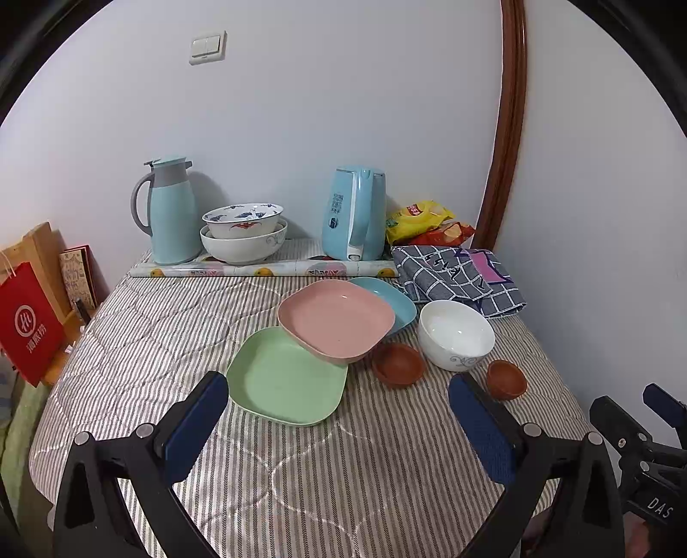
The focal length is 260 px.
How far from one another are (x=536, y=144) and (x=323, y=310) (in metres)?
0.688

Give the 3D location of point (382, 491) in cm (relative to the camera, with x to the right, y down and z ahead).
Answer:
(4.5, 20.2, 21.8)

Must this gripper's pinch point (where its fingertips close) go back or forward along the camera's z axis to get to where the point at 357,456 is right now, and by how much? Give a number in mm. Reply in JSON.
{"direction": "forward", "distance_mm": 121}

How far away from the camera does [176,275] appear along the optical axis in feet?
1.574

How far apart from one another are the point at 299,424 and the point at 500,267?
1.760ft

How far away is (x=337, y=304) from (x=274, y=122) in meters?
0.458

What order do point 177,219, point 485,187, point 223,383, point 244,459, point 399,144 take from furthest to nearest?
1. point 485,187
2. point 399,144
3. point 177,219
4. point 244,459
5. point 223,383

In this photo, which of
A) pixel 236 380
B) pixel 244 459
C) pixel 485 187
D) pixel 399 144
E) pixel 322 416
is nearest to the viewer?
pixel 244 459

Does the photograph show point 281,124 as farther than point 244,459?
Yes

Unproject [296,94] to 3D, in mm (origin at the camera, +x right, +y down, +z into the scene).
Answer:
(-100, -473, 471)

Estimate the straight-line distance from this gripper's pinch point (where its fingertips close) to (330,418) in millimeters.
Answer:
189

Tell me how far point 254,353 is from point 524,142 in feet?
2.691

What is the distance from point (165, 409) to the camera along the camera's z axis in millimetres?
258

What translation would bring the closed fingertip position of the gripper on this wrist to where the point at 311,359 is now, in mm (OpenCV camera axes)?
(-38, 48, 222)

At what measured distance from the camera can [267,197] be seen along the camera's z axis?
610 mm

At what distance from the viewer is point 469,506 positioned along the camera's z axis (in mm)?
196

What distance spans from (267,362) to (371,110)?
59.5cm

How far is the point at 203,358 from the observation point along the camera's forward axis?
338mm

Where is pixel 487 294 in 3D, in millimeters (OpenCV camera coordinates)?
(299, -8, 476)

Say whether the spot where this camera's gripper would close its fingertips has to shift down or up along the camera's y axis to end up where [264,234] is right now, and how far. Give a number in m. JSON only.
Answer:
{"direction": "up", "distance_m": 0.162}

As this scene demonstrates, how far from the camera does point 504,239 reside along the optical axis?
662 mm

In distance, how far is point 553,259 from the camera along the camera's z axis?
481 mm

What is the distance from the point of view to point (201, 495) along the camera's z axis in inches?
7.33

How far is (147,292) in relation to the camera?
437mm

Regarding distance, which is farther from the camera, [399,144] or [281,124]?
[399,144]

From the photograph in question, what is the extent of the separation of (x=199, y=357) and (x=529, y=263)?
76.6 cm

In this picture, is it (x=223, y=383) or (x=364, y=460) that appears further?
(x=364, y=460)
